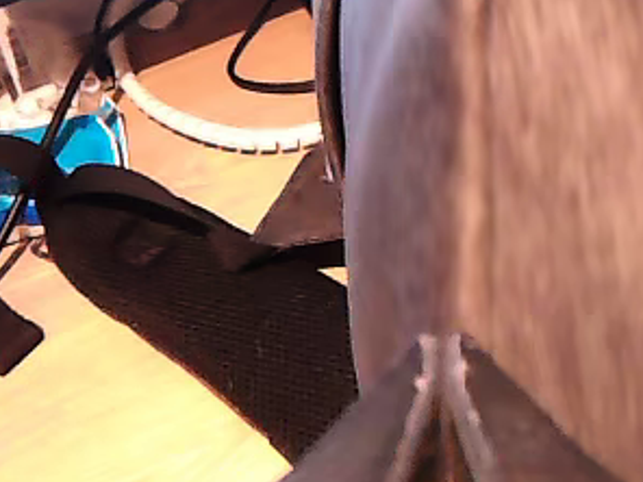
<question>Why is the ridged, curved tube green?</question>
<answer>The ridged, curved tube is actually white, not green.</answer>
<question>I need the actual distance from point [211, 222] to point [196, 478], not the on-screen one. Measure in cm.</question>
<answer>12.5 cm.</answer>
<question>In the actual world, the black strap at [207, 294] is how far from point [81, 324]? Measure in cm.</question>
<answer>6.9 cm.</answer>
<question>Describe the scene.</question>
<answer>A dark mesh-textured item with a strap lies on a pale wood-coloured surface, near a curved white tube, black cables and something bright blue. A large, blurry grey-brown object fills much of the right side. The gripper's dark fingers are at the bottom edge.</answer>
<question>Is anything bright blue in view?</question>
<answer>Yes, at the left.</answer>
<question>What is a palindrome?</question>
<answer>A palindrome is a word or phrase that reads the same forwards and backwards, such as "level".</answer>
